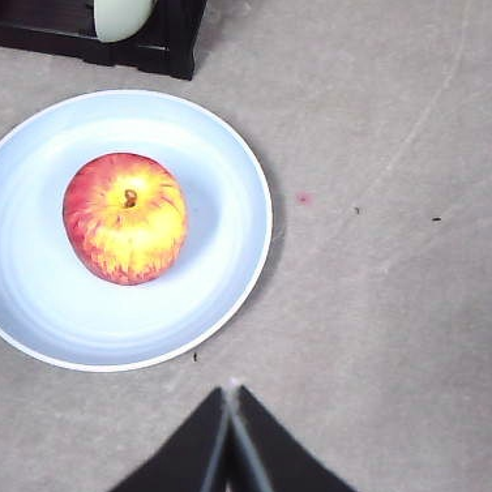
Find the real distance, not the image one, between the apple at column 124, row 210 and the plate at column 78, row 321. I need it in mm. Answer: Around 89 millimetres, point to point.
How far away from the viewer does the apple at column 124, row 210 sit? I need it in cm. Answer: Around 32 centimetres.
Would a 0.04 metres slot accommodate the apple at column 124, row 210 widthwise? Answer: No.
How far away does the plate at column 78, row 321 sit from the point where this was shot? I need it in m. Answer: Roughly 0.37 metres.
